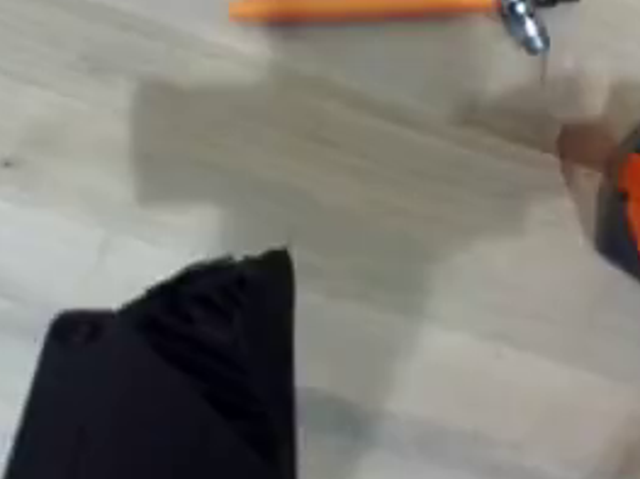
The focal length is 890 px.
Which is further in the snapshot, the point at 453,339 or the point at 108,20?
the point at 453,339

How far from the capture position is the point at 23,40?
1.161 feet

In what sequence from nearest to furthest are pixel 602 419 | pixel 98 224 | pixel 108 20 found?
pixel 108 20 → pixel 98 224 → pixel 602 419

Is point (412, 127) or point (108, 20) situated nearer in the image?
point (108, 20)

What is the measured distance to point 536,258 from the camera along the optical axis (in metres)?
0.409

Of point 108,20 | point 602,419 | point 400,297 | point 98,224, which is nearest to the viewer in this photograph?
point 108,20

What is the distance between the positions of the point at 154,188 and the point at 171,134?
0.025 m

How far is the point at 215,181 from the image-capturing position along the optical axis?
380 millimetres

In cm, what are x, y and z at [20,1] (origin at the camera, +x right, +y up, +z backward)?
(-12.0, 9.6, -35.0)

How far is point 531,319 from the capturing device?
0.417 m

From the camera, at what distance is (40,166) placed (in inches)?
14.54

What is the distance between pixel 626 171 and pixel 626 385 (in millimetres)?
114

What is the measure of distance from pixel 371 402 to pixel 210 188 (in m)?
0.128

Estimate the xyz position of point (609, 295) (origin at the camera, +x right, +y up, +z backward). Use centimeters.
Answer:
(13.5, -2.6, -41.9)

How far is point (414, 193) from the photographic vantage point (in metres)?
0.393

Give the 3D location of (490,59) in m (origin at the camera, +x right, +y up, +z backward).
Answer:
(0.073, 0.077, -0.380)

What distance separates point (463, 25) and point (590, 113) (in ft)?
0.230

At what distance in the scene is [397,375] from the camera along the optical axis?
41.8 centimetres

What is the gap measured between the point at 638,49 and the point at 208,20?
187 mm

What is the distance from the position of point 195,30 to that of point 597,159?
18.6 centimetres

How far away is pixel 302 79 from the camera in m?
0.372

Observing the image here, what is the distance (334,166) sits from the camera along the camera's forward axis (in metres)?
0.385
